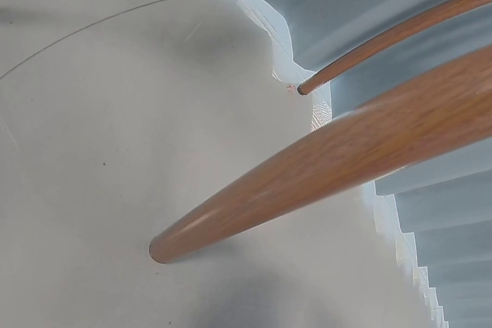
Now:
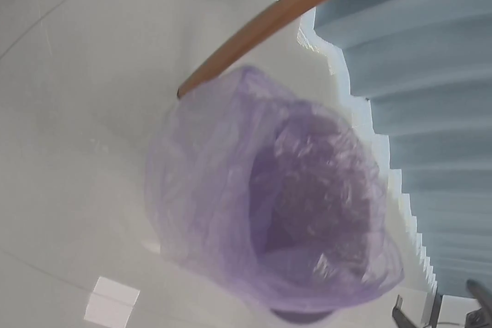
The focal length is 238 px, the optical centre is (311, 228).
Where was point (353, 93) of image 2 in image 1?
[378, 194]
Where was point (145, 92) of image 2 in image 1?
[96, 250]
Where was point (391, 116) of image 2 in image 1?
[419, 213]
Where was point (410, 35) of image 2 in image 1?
hidden
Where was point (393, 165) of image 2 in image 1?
[420, 262]
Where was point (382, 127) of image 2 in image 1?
[410, 225]
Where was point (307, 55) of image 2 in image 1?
hidden
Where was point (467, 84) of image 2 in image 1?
out of view
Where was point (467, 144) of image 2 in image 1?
out of view
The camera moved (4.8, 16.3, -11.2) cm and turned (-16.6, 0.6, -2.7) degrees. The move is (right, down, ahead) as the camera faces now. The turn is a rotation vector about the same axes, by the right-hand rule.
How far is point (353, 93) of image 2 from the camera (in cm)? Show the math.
In image 1: (378, 194)
Lens distortion: too large to triangulate
Depth: about 67.1 cm
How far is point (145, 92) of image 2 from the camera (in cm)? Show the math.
In image 1: (96, 250)
Lens distortion: too large to triangulate
Depth: about 27.6 cm
